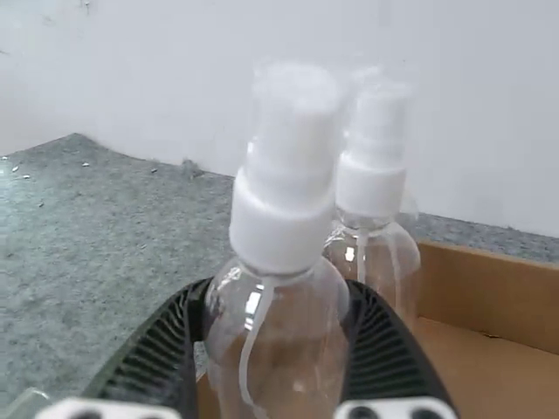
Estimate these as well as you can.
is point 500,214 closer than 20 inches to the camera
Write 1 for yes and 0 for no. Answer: 1
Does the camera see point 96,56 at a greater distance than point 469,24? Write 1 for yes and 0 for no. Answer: 1
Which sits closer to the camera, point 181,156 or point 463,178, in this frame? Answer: point 463,178
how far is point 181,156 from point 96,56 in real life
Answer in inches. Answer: 6.2
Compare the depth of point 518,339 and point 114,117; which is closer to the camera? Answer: point 518,339
